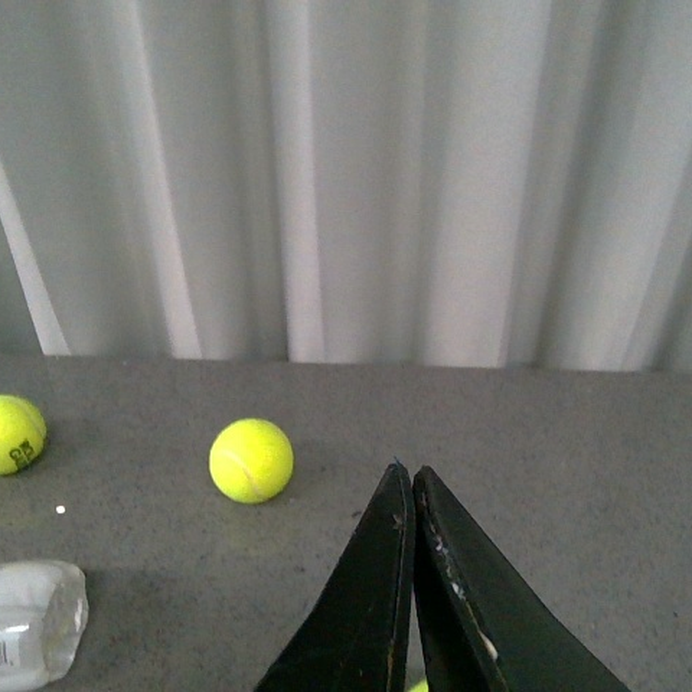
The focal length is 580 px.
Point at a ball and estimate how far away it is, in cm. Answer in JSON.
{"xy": [253, 453], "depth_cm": 44.7}
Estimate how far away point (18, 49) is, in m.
0.50
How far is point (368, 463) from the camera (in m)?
0.52
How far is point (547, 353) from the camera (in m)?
0.69
